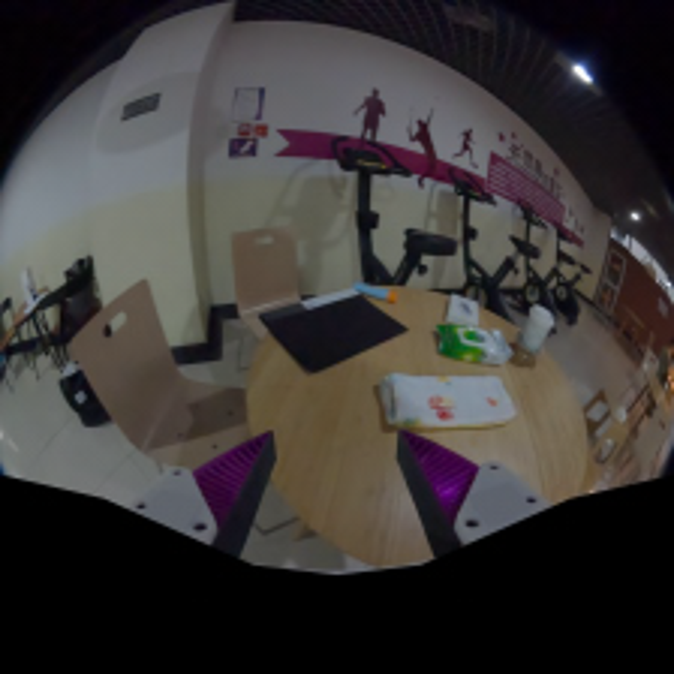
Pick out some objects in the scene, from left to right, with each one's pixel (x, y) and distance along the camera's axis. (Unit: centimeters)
wooden chair: [170, 416]; 77.3 cm
wooden chair: [266, 260]; 133.6 cm
black mat: [323, 338]; 61.7 cm
blue and orange tube: [368, 290]; 84.0 cm
black exercise bike: [371, 157]; 144.6 cm
folded white towel: [407, 401]; 45.2 cm
green wet wipes pack: [464, 344]; 60.9 cm
black exercise bike: [482, 287]; 201.0 cm
black exercise bike: [534, 290]; 261.4 cm
white cup: [540, 323]; 57.3 cm

